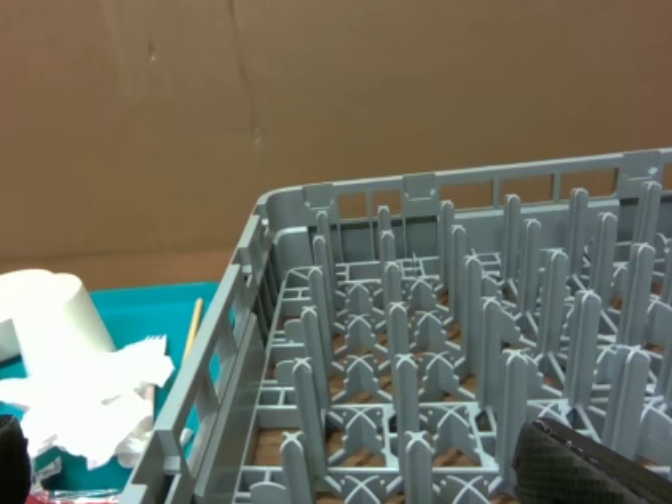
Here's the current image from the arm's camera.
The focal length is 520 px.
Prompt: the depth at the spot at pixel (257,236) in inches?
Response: 16.7 inches

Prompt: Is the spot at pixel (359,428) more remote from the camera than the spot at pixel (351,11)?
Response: no

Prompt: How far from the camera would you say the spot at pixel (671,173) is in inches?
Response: 19.7 inches

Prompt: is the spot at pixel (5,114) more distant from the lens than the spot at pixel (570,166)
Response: yes

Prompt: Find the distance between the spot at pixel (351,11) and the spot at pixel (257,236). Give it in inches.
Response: 10.5 inches

